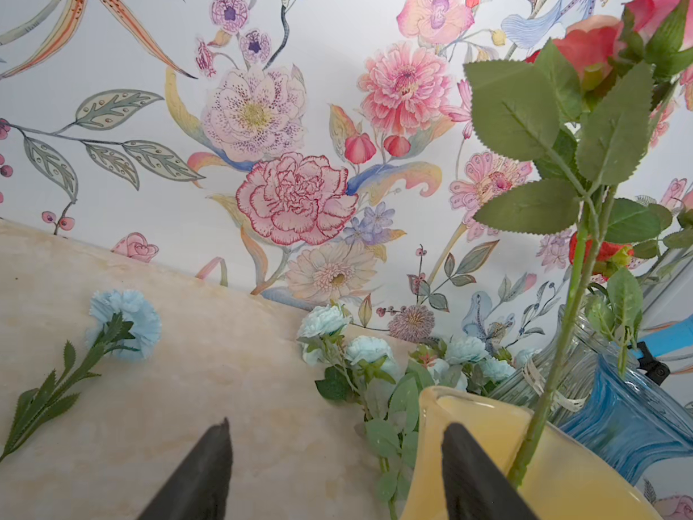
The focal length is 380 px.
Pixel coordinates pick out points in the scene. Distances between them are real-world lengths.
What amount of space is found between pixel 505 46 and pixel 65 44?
49.9 cm

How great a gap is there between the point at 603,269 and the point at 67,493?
567mm

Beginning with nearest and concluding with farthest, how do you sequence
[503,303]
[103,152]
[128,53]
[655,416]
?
1. [655,416]
2. [128,53]
3. [103,152]
4. [503,303]

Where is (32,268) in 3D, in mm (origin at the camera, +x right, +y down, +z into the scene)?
(-324, 7, 386)

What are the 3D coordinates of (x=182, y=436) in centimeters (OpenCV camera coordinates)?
(-14.3, 14.1, 33.8)

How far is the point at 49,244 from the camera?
0.42 metres

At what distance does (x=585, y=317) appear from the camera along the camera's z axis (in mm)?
421

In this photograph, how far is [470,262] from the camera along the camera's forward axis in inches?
25.54

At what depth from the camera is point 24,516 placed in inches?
9.65

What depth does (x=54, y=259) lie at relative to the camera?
411mm

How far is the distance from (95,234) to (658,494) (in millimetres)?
1020

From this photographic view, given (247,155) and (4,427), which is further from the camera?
(247,155)

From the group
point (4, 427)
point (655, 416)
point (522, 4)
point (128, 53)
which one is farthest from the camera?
point (522, 4)

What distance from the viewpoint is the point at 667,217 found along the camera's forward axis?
24.0 centimetres

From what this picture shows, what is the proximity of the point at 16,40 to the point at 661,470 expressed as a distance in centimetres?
113.4

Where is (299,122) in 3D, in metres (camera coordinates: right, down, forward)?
(-0.058, -0.158, 0.454)

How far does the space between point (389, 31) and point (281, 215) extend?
0.819ft

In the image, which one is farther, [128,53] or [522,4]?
[522,4]

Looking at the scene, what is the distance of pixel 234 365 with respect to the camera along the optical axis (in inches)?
16.97

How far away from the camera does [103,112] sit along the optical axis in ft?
1.29

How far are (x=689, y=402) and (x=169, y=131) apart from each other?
3.182 ft

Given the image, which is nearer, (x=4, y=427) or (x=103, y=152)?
(x=4, y=427)

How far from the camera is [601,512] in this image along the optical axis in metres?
0.18
